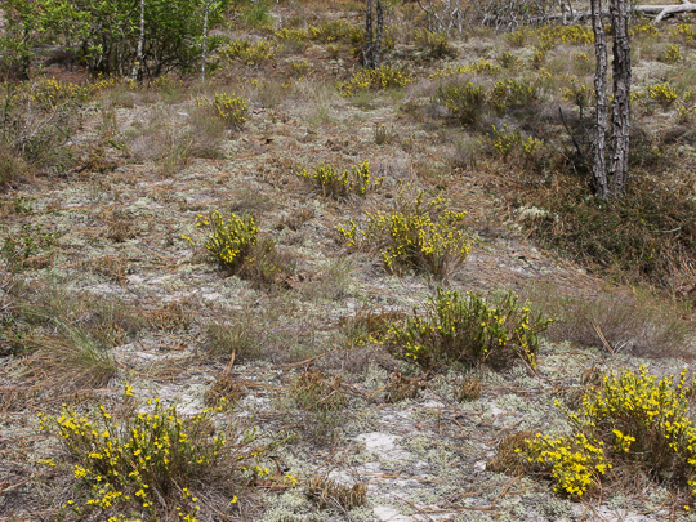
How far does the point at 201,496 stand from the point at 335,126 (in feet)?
25.1

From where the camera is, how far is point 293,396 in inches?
139

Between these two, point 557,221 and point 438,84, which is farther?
point 438,84

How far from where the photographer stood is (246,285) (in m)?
5.00

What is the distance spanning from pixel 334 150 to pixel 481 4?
39.5 feet

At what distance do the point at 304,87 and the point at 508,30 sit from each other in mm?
8052

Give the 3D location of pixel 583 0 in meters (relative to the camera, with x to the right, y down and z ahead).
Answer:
(7.78, -8.60, 19.98)

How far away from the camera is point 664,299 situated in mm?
5542

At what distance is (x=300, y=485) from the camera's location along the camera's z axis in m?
2.90

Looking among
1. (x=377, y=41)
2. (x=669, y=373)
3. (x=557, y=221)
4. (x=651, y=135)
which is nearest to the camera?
(x=669, y=373)

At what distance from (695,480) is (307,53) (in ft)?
47.9

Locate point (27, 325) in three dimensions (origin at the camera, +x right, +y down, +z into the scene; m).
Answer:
(-2.14, 0.43, 4.09)

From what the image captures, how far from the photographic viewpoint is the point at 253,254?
519 cm

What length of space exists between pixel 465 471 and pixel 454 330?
1092 millimetres

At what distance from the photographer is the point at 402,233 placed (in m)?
5.61

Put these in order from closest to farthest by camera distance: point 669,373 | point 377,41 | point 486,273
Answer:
point 669,373
point 486,273
point 377,41

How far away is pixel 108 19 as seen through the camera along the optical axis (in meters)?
13.0

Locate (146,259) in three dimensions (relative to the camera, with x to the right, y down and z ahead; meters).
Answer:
(-1.79, -0.01, 5.43)

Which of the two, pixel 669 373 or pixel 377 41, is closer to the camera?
pixel 669 373

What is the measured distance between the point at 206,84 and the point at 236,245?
746 centimetres

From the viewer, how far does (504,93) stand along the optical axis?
9.98 metres

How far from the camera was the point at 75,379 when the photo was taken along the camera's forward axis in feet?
11.7

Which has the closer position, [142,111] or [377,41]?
[142,111]
